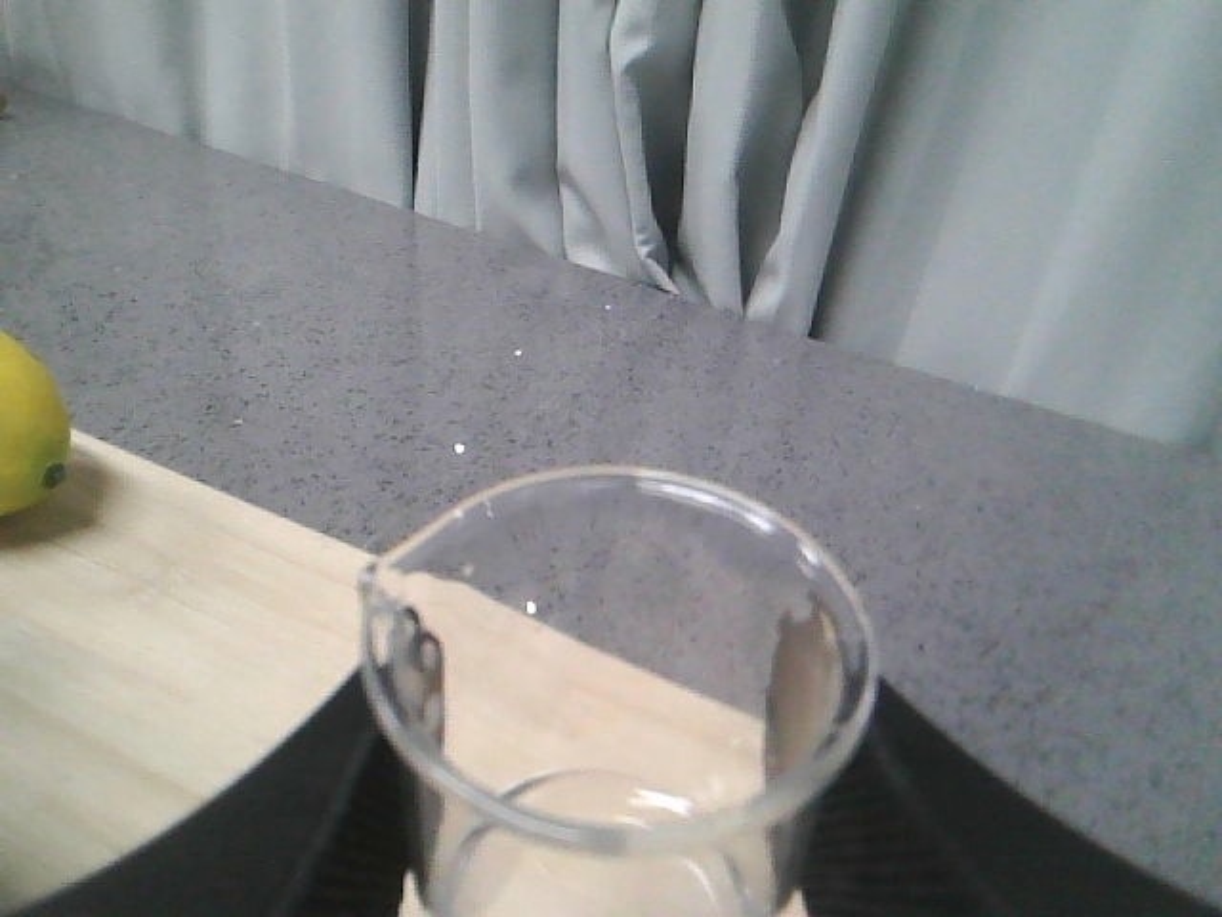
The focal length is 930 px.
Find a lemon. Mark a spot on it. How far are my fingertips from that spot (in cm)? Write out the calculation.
Where the fingertips would meet: at (623, 692), depth ≈ 11.7 cm
Lemon: at (18, 432), depth ≈ 27.6 cm
Ahead = object depth - fingertip depth = 27.6 - 11.7 = 15.9 cm
Right of the fingertips ≈ -17.6 cm
Down from the fingertips ≈ -3.3 cm
Straight-line distance = sqrt(ahead^2 + right^2 + down^2) = sqrt(15.9^2 + (-17.6)^2 + (-3.3)^2) = 23.9 cm
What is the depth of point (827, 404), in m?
0.486
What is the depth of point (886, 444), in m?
0.459
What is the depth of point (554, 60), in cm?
56.7
